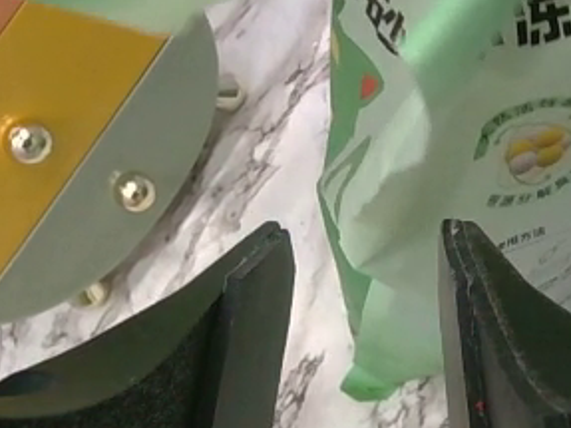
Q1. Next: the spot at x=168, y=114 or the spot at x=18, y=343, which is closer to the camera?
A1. The spot at x=168, y=114

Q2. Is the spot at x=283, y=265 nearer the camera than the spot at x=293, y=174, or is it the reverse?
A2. The spot at x=283, y=265

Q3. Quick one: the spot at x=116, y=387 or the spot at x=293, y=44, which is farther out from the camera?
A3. The spot at x=293, y=44

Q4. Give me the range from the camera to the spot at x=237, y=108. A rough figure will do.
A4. 52 cm

